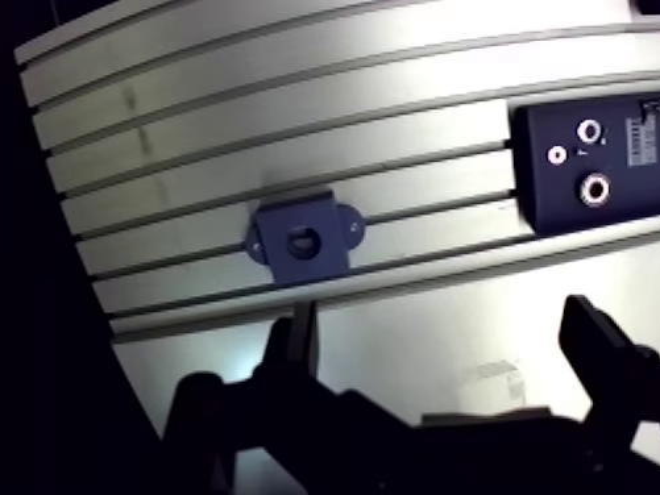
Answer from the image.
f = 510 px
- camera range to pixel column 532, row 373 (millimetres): 538
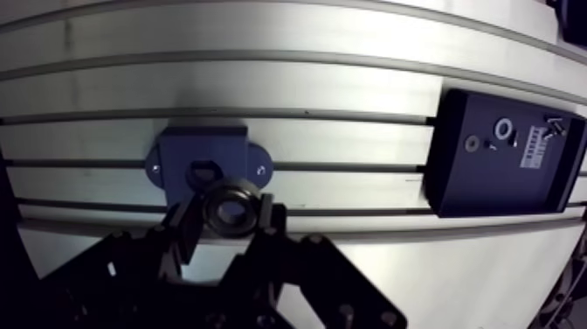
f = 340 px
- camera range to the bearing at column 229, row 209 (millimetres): 178
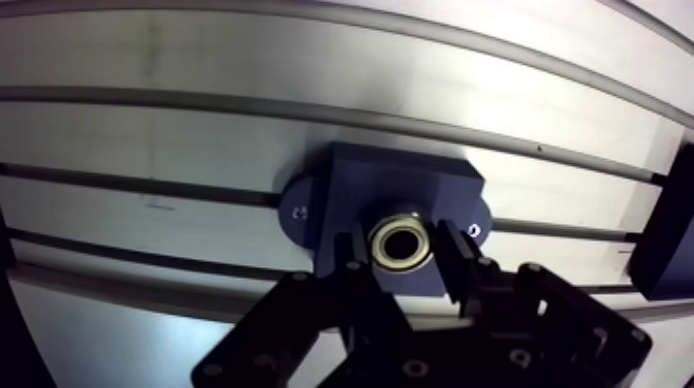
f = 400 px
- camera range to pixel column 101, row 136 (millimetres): 187
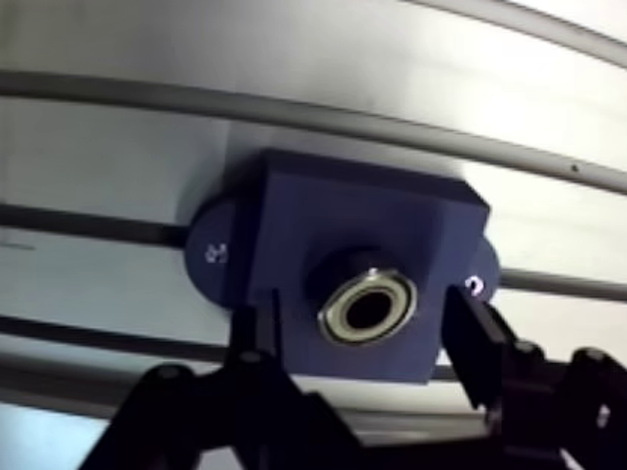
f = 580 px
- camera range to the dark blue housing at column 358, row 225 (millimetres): 183
